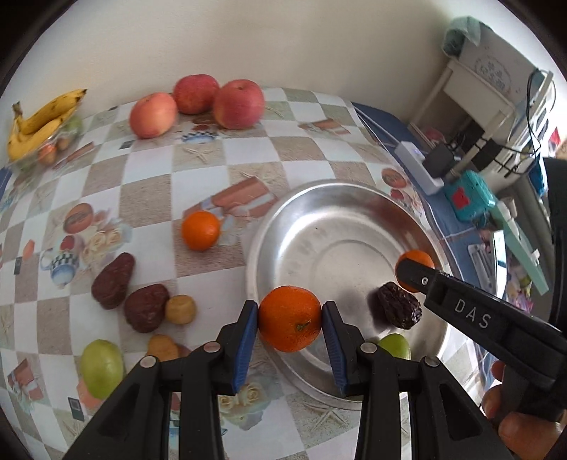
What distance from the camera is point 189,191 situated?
20.8 centimetres

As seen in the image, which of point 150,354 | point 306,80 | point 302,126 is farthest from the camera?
point 306,80

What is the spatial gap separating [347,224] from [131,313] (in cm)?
23.1

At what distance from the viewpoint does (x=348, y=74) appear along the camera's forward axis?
35.8 centimetres

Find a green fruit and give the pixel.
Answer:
(101,368)

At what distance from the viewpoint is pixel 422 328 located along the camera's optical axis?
0.202 meters

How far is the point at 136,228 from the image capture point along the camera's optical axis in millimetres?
181

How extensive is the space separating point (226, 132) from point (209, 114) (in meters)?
0.067

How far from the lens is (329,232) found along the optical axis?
0.232 metres

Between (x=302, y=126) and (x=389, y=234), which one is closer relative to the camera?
(x=389, y=234)

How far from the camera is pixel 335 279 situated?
0.690ft

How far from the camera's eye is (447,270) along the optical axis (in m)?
0.255

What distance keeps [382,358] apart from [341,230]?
182 mm

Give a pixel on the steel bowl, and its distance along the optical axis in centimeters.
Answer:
(284, 226), 20.2 centimeters

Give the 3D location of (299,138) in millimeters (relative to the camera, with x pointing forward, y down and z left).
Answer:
(287, -160, -17)

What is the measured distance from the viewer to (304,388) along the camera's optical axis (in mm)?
131

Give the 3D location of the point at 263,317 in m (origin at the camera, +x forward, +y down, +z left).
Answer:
(0.111, 0.036, 0.013)

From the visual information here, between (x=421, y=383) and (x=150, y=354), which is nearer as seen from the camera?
(x=421, y=383)

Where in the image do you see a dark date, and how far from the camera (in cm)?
(399,310), 18.6 cm

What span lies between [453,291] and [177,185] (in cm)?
25.0
